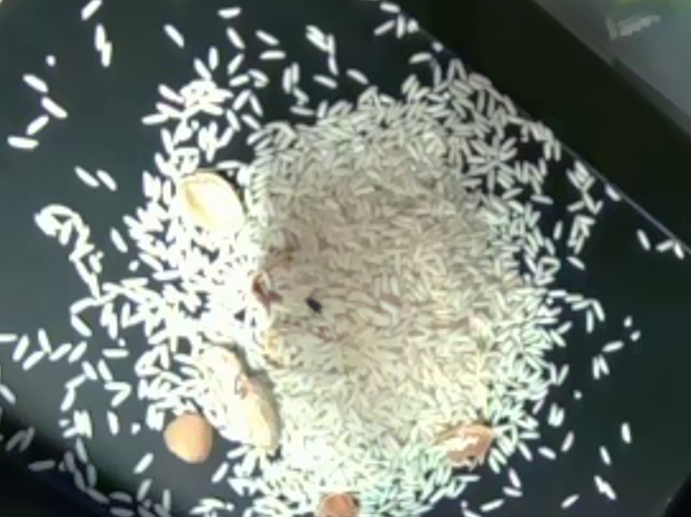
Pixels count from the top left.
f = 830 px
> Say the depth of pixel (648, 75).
About 10.0 inches.
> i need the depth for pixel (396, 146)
About 9.9 inches.
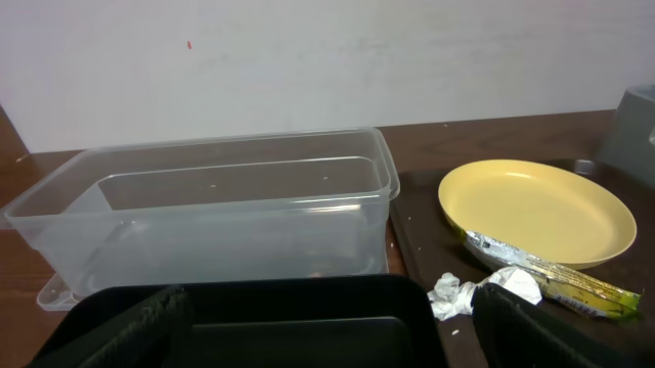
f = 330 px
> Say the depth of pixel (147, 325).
About 3.1 inches.
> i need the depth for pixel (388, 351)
About 9.6 inches.
